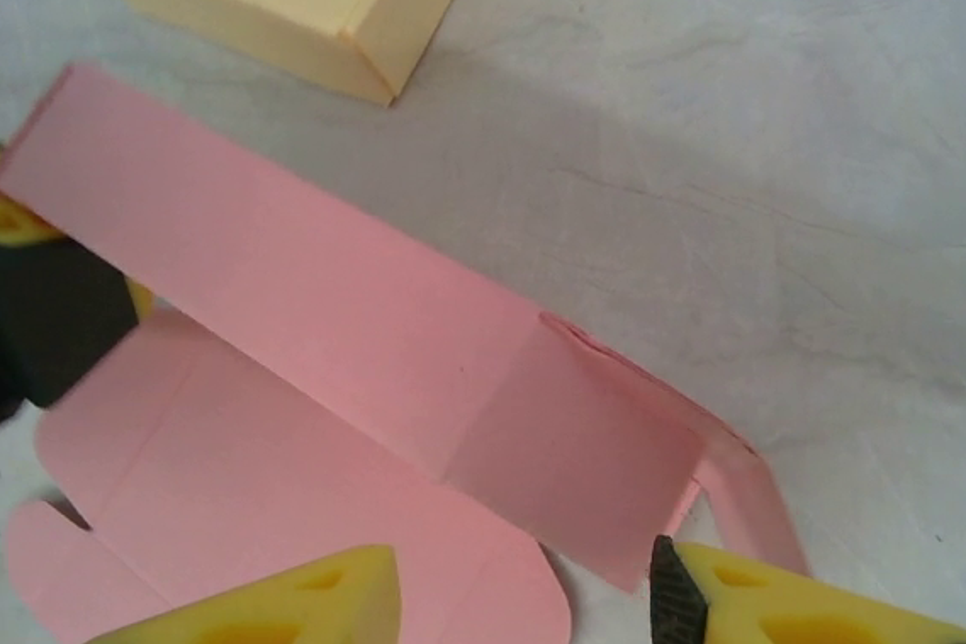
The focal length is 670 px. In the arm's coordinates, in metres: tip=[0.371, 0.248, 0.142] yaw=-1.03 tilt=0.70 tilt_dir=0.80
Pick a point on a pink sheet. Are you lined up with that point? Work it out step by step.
Pink sheet: pixel (213, 481)
Where the gripper would land if lowered vertically: (567, 548)
Error right in the image ~ -0.152 m
Error up in the image ~ 0.012 m
Image right, in the arm's axes = (cos(yaw), sin(yaw)) = (cos(-1.03), sin(-1.03)) = (0.515, -0.857)
Image up, in the arm's axes = (-sin(yaw), cos(yaw)) = (0.857, 0.515)
Move = error right * image right + error up * image up = -0.152 * (0.515, -0.857) + 0.012 * (0.857, 0.515) = (-0.068, 0.136) m
New position = tip + move = (0.371, 0.248) + (-0.068, 0.136) = (0.303, 0.384) m
Distance to move = sqrt((-0.068)**2 + 0.136**2) = 0.152 m
Lined up (within 0.02 m)? 0.152 >= 0.02, so no
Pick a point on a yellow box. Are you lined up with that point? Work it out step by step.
Yellow box: pixel (338, 0)
Where the gripper would land if lowered vertically: (567, 548)
Error right in the image ~ -0.082 m
Error up in the image ~ 0.174 m
Image right, in the arm's axes = (cos(yaw), sin(yaw)) = (cos(-1.03), sin(-1.03)) = (0.515, -0.857)
Image up, in the arm's axes = (-sin(yaw), cos(yaw)) = (0.857, 0.515)
Move = error right * image right + error up * image up = -0.082 * (0.515, -0.857) + 0.174 * (0.857, 0.515) = (0.107, 0.160) m
New position = tip + move = (0.371, 0.248) + (0.107, 0.160) = (0.478, 0.408) m
Distance to move = sqrt(0.107**2 + 0.160**2) = 0.192 m
Lined up (within 0.02 m)? 0.192 >= 0.02, so no
